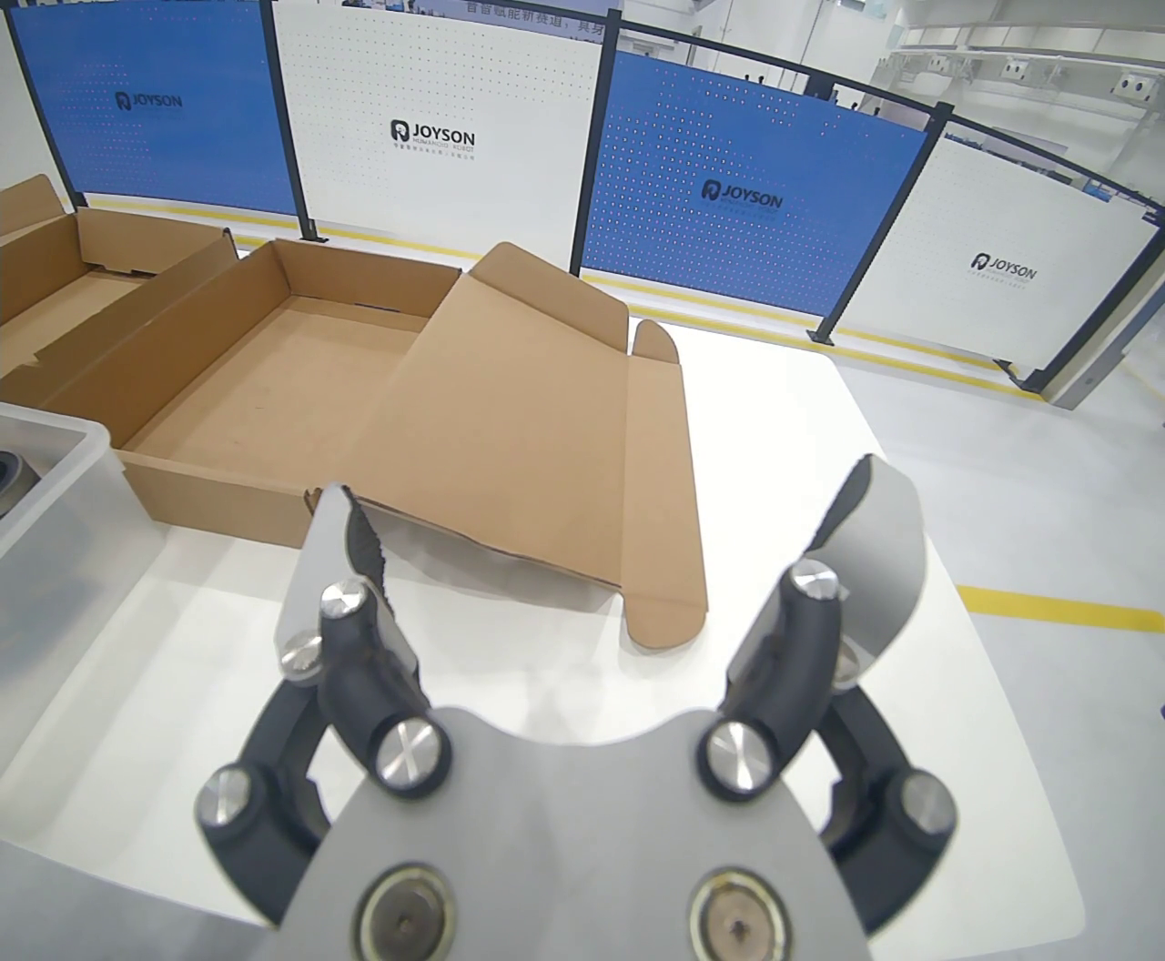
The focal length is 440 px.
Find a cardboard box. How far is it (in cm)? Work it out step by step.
Location: (487, 405)
Edge pixels: (136, 331), (692, 474)
Span in the image = sqrt((692 - 136)^2 + (474 - 331)^2) = 574 px
True span: about 48.1 cm
Distance = focal length * true span / span in the image = 440 * 48.1 / 574 = 36.9 cm
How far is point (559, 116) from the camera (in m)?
1.886
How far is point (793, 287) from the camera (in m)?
2.317
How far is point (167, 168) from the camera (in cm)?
212.9
